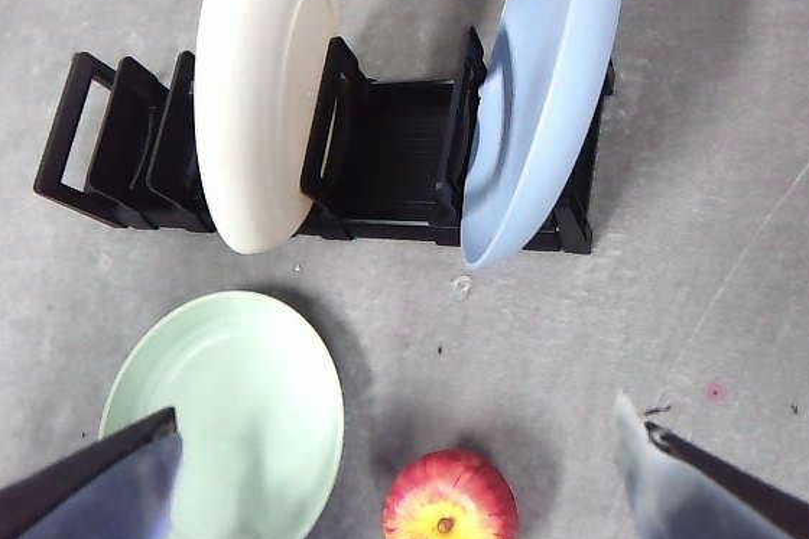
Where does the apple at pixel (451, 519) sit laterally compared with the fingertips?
Approximately 25 mm right.

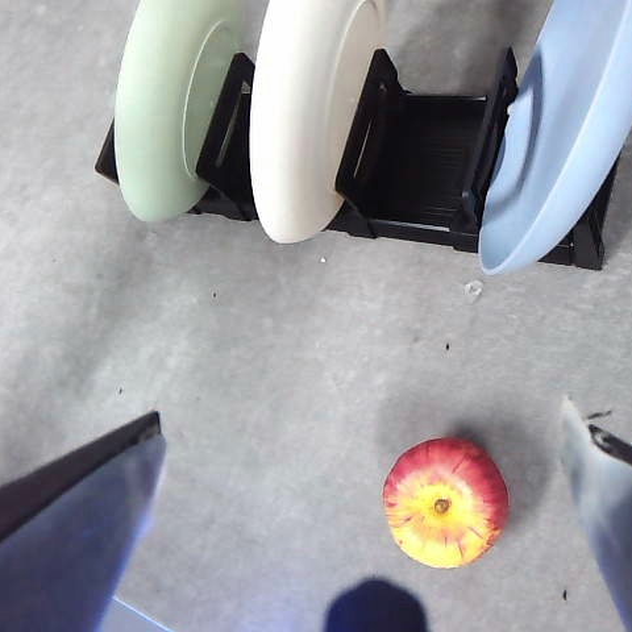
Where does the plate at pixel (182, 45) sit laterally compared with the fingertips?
Approximately 114 mm left.

